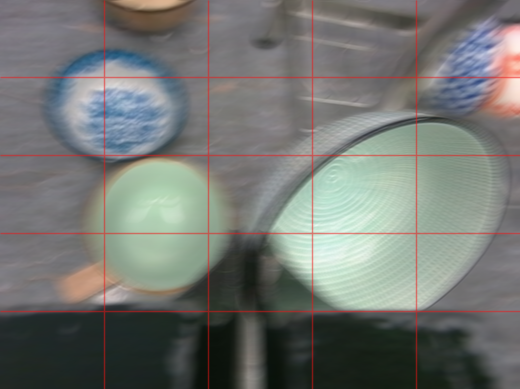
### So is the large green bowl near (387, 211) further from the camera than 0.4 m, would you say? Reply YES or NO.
NO

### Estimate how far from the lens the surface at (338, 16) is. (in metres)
approximately 0.49 m

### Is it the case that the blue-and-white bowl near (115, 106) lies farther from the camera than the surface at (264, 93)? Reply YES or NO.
NO

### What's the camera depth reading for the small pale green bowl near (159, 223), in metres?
approximately 0.34 m

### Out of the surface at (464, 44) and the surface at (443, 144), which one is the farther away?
the surface at (464, 44)

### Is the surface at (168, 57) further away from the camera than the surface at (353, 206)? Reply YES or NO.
YES

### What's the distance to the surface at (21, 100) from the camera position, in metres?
approximately 0.36 m

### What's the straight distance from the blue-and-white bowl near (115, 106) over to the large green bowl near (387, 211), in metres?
approximately 0.31 m

